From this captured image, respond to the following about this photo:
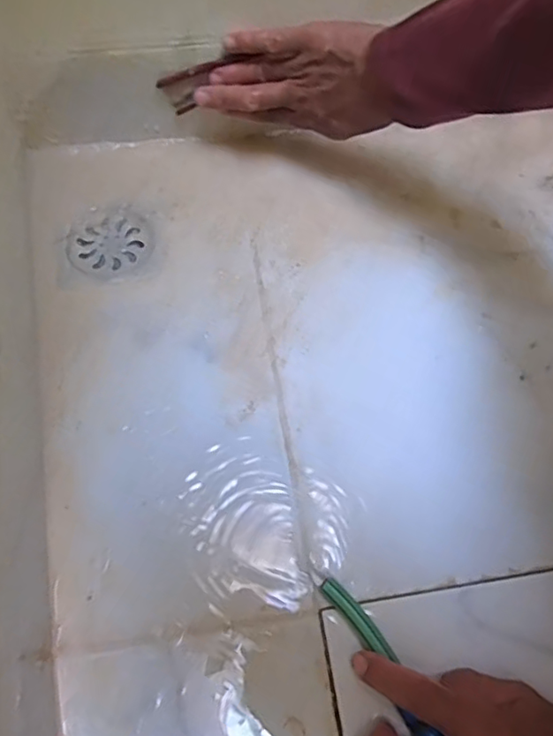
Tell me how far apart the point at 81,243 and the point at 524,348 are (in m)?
0.406

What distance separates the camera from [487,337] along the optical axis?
1.612 ft

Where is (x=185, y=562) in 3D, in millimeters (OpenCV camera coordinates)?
(-64, 138, 401)

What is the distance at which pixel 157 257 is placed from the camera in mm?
515

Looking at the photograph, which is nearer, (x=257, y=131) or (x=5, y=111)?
(x=5, y=111)

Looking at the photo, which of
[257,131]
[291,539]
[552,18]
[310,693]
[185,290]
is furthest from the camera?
[257,131]

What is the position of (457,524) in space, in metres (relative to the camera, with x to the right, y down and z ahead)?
(0.138, 0.120, 0.431)

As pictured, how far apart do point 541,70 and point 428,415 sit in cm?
25.5

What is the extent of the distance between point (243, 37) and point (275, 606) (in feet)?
1.468

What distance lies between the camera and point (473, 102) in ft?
1.264

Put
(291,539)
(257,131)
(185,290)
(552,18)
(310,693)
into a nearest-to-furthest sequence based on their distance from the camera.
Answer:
(552,18), (310,693), (291,539), (185,290), (257,131)

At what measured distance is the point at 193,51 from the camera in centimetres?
48.3

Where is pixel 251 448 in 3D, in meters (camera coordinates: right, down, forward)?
(-0.020, 0.063, 0.440)

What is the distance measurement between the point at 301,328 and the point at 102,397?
17.4 centimetres

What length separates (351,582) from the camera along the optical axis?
0.401 m

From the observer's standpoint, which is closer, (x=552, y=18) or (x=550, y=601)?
(x=552, y=18)

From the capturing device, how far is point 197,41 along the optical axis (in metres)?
0.477

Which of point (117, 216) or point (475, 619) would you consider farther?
point (117, 216)

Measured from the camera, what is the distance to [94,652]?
1.224ft

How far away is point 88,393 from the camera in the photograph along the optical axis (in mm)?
449

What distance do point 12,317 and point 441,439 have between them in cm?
36.5

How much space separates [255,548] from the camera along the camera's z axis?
409mm
